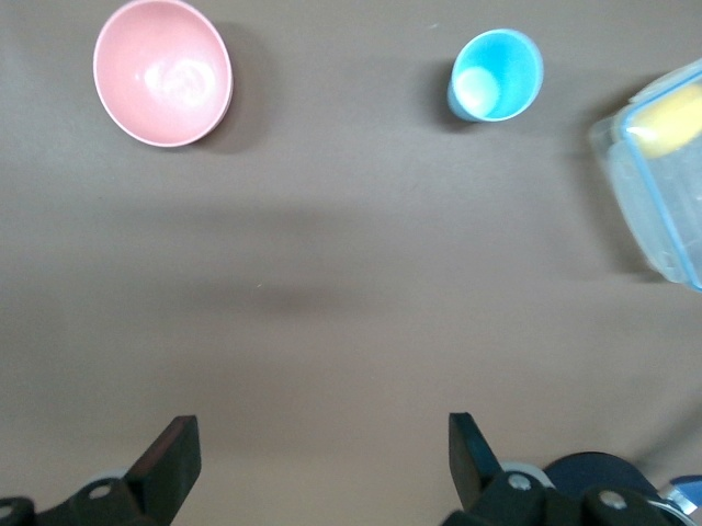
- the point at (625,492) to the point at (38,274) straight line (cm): 59.7
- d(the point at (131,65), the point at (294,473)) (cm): 51.1
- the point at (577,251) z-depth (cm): 47.5
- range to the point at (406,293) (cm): 49.1
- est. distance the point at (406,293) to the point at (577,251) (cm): 19.8
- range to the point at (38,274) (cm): 50.0
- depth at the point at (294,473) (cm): 54.7
